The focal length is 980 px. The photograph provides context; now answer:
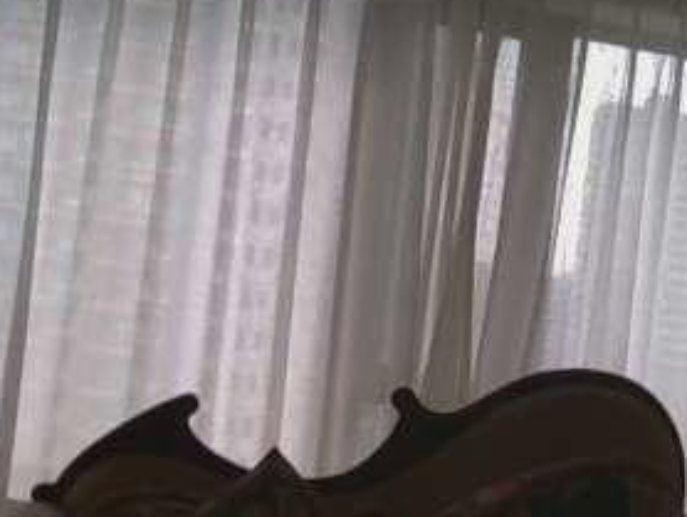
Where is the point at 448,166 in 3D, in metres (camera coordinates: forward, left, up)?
(3.133, -0.335, 0.289)

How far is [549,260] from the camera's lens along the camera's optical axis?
319.1cm

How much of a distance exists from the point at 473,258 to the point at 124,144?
44.49 inches

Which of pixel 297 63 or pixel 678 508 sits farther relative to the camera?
pixel 297 63

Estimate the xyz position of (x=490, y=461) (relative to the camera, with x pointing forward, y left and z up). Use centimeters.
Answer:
(239.6, -36.9, -50.7)

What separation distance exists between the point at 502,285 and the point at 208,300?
946 millimetres

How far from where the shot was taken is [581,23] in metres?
3.260

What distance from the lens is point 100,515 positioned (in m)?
2.086

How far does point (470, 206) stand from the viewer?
10.262ft

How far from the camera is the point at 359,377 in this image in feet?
10.002

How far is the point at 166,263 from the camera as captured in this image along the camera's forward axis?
2.987 metres

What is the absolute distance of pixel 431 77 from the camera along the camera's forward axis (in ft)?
10.329

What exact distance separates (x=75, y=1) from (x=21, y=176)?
0.546m

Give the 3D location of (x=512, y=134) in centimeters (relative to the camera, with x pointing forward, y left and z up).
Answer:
(320.1, -55.1, 39.9)

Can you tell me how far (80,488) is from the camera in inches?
89.03

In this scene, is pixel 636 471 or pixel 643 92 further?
pixel 643 92

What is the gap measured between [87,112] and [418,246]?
1.081 m

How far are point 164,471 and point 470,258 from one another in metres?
1.279

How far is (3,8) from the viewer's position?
297.4cm

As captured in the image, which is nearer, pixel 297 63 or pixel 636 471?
pixel 636 471

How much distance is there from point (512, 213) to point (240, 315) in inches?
37.01
